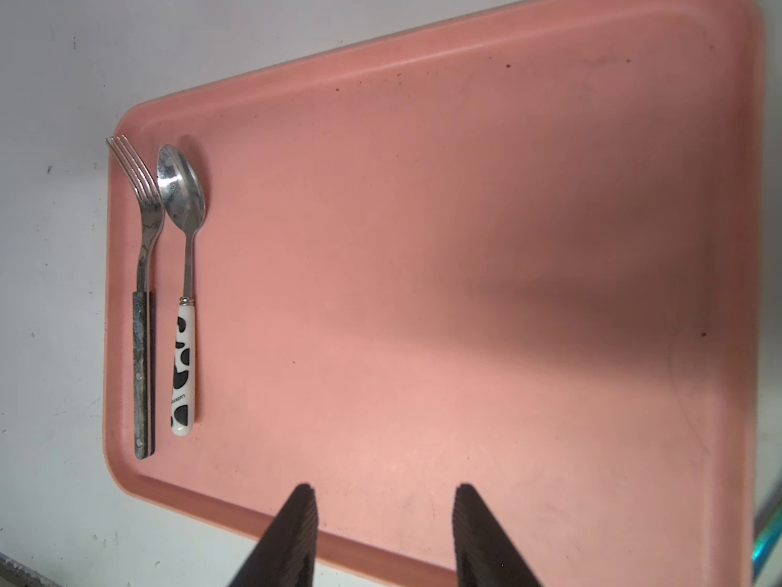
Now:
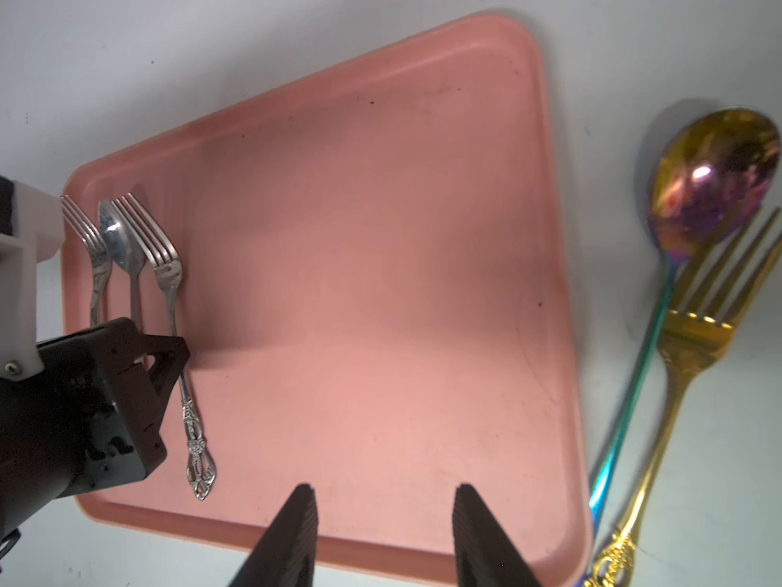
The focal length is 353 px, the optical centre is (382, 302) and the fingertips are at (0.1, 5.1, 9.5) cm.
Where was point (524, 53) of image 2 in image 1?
[728, 23]
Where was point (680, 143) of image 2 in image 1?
out of view
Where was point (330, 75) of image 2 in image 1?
[461, 27]
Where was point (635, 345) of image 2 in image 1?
out of view
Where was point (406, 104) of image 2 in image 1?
[553, 72]
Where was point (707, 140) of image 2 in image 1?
out of view
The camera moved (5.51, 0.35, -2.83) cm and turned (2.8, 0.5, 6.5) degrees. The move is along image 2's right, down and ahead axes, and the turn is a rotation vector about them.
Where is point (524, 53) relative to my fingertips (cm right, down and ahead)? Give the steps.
Same point in image 1: (728, 23)
Lens distortion: small
With the camera's turn undone = (728, 23) rotated by (-2.8, -0.5, -6.5) degrees = (678, 17)
Parallax in x = 678 - 524 = 154 px
Pixels from centre = 678 - 382 = 296 px
Depth = (focal length × move right - pixels from centre × move ahead) / parallax = (353 × 5.51 - 296 × (-2.83)) / 154 = (1945.03 - (-837.68)) / 154 = 2782.71 / 154 = 18.1 cm
Right of the camera ≈ 7.3 cm
Down from the camera ≈ -11.9 cm
Offset = (right, down, depth) - fingertips = (7.3, -11.9, 18.1) - (0.1, 5.1, 9.5) = (7.2, -17.0, 8.6) cm
Would closing now pinch that exact spot? no
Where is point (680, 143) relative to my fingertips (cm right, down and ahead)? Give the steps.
Same point in image 1: out of view, so can't triangulate
Depth ≈ 14.5 cm
Right of the camera ≈ 12.2 cm
Down from the camera ≈ -6.1 cm
Offset = (right, down, depth) - fingertips = (12.2, -6.1, 14.5) - (0.1, 5.1, 9.5) = (12.1, -11.2, 5.0) cm
Would closing now pinch that exact spot? no
